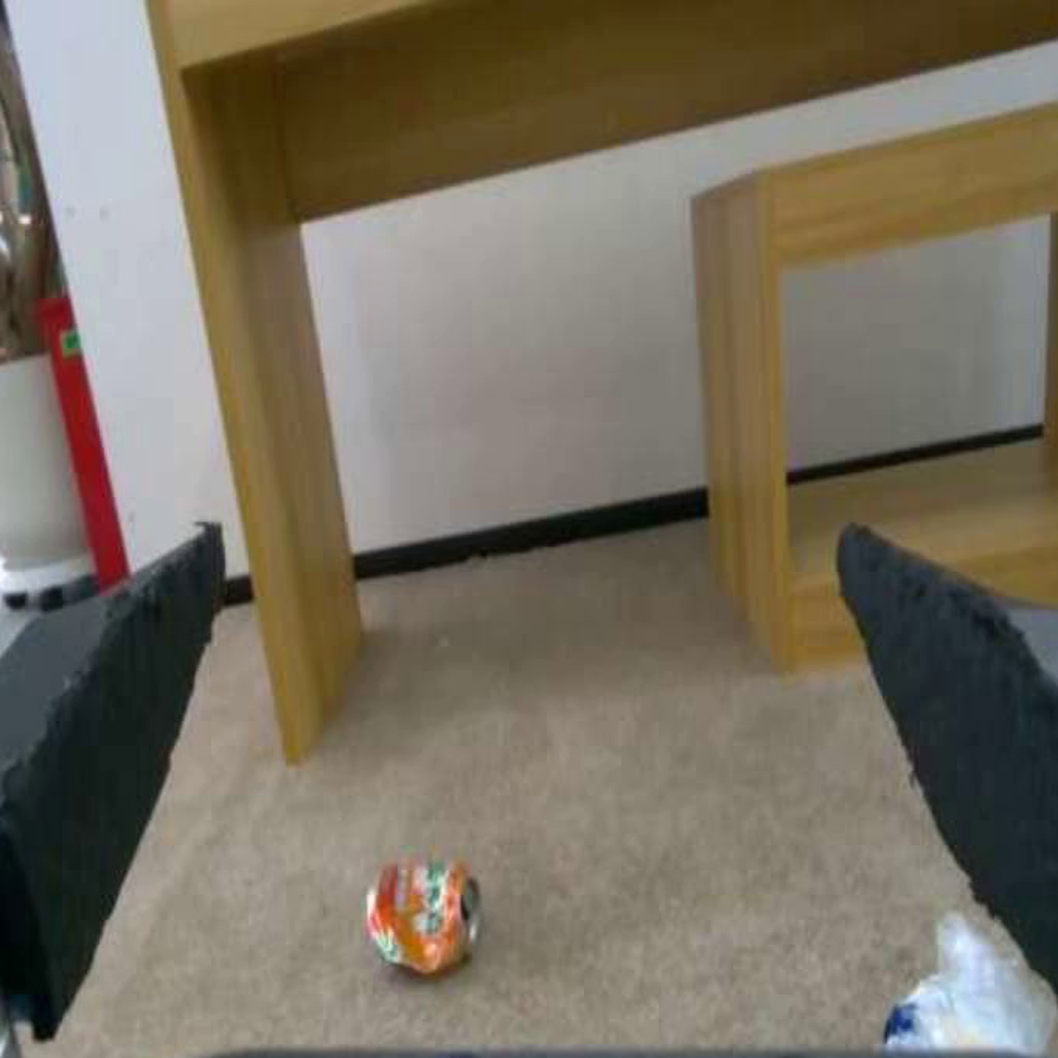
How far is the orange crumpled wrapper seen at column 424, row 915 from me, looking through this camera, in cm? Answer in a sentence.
From the lens, the orange crumpled wrapper seen at column 424, row 915 is about 64.4 centimetres away.
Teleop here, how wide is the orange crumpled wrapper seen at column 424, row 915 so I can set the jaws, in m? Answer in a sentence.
The orange crumpled wrapper seen at column 424, row 915 is roughly 0.099 metres across.
